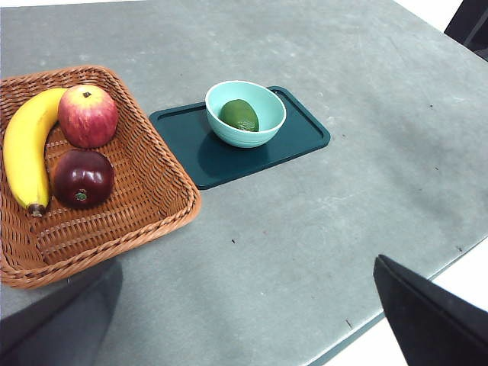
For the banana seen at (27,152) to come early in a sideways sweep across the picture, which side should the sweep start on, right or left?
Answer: left
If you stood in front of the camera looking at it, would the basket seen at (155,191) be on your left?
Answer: no
